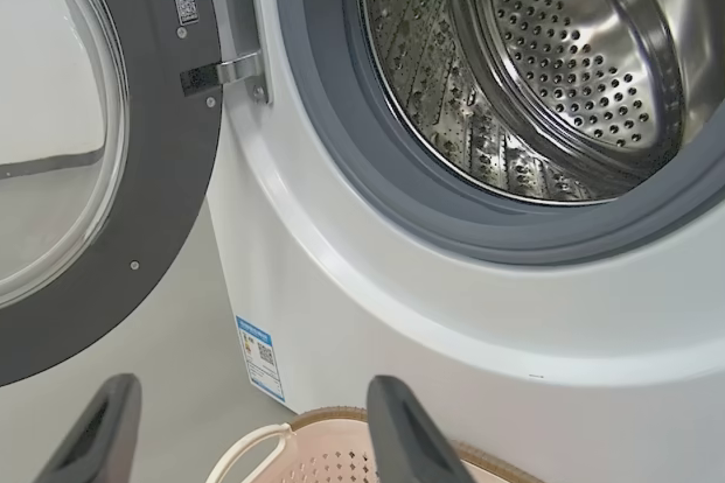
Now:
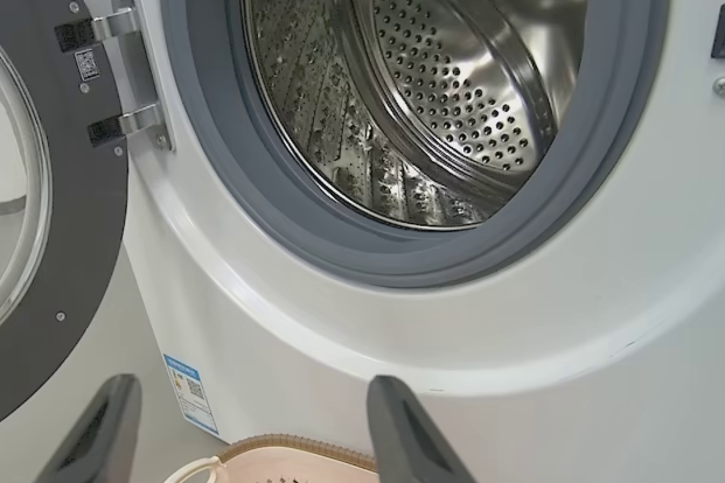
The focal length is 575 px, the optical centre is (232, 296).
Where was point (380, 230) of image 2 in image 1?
[486, 201]
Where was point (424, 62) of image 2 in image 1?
[540, 23]
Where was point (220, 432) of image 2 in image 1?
[287, 400]
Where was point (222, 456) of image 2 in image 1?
[293, 424]
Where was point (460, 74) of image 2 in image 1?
[580, 38]
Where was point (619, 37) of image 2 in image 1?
out of view
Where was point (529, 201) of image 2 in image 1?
[675, 177]
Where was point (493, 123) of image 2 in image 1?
[611, 93]
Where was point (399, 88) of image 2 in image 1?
[509, 50]
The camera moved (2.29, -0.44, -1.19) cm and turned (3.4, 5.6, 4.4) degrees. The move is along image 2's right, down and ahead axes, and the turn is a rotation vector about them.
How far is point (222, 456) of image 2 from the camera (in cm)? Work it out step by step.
Match in image 1: (293, 424)
Lens distortion: small
Without the rotation = (293, 424) rotated by (-3.4, -5.6, -4.4) degrees = (248, 456)
Disparity in x = 248 - 222 = 26 px
Pixels from centre = 248 - 232 = 16 px
Depth = (focal length * move right - pixels from centre * move ahead) / disparity = (575 * 2.29 - 16 * (-1.19)) / 26 = (1316.75 - (-19.04)) / 26 = 1335.79 / 26 = 51.4 cm
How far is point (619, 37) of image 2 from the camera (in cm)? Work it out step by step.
Match in image 1: out of view, so can't triangulate
Depth by eye ~ 24.4 cm
